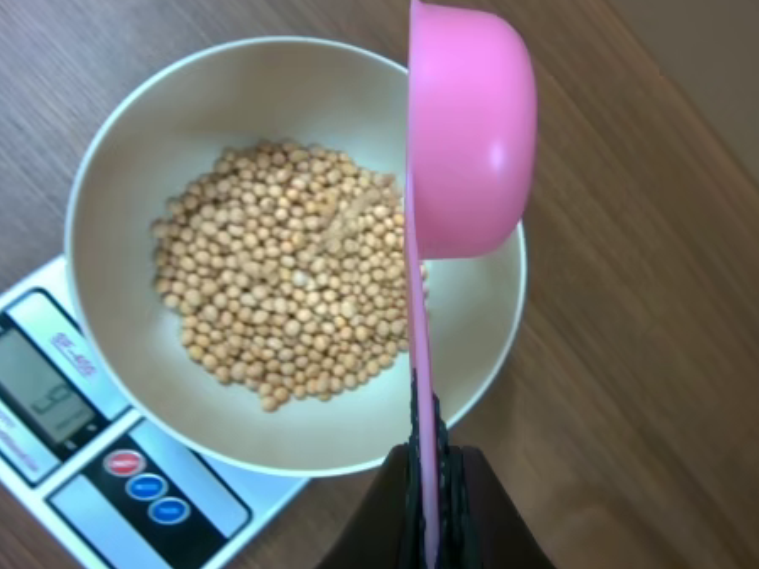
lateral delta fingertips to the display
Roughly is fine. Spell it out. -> left one hundred seventy-four millimetres
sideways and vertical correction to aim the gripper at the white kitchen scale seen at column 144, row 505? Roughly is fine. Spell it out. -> left one hundred twenty-eight millimetres and down one hundred twenty millimetres
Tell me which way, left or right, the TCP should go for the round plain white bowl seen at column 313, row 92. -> left
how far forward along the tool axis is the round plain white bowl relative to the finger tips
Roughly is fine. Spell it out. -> one hundred eighty-two millimetres
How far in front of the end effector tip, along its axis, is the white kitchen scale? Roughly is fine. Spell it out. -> one hundred millimetres
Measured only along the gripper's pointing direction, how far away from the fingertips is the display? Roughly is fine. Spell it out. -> one hundred nineteen millimetres
